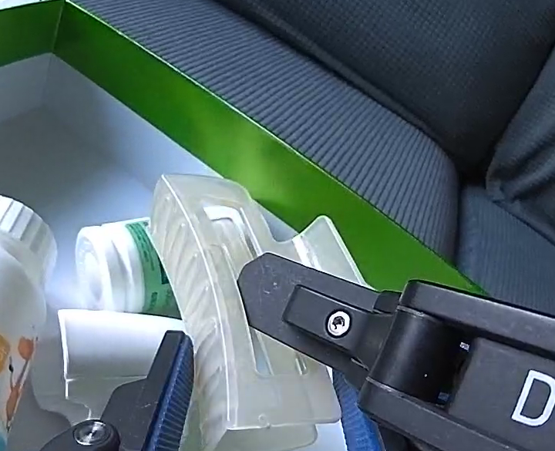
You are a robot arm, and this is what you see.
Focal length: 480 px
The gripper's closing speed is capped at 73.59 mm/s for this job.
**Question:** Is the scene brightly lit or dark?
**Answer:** The scene is well lit, with details easy to make out.

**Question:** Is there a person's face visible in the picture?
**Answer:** No, there is no face in view.

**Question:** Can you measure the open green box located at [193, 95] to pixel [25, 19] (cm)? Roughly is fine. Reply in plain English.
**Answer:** Straight line: 10 cm.

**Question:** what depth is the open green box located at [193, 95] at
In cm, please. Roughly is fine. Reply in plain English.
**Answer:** Close to 21 cm.

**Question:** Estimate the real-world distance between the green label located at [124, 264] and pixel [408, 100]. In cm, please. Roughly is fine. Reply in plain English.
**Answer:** About 43 cm.

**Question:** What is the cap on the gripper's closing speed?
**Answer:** 73.59 mm/s

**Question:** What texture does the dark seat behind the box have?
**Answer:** Ribbed, with fine parallel lines

